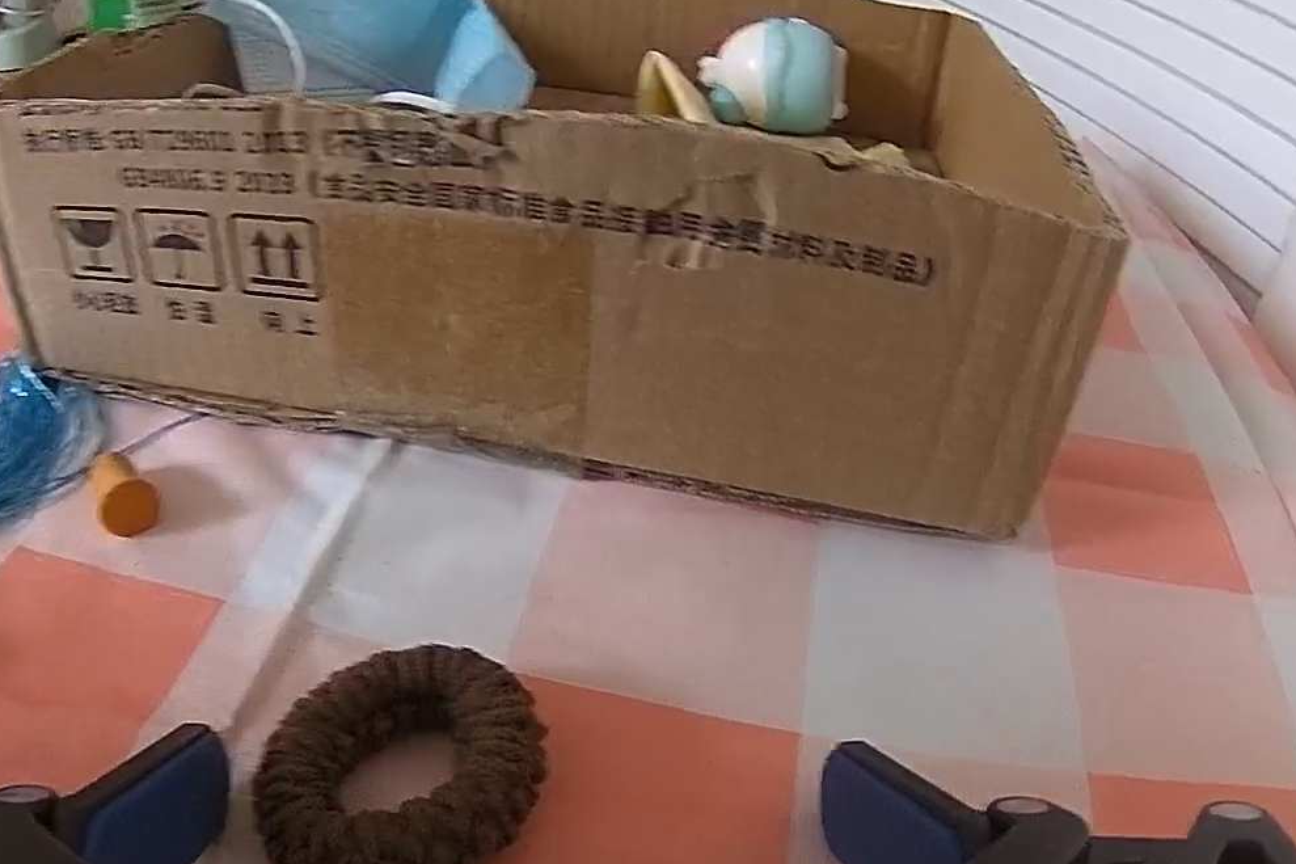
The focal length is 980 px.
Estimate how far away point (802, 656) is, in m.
0.178
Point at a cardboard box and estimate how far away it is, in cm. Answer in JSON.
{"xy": [809, 324], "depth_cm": 17.3}
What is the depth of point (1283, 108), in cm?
30.6
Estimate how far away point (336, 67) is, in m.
0.299
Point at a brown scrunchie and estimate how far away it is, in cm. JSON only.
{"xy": [364, 863], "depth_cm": 13.4}
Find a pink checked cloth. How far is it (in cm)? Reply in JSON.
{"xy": [1195, 626], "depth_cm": 17.9}
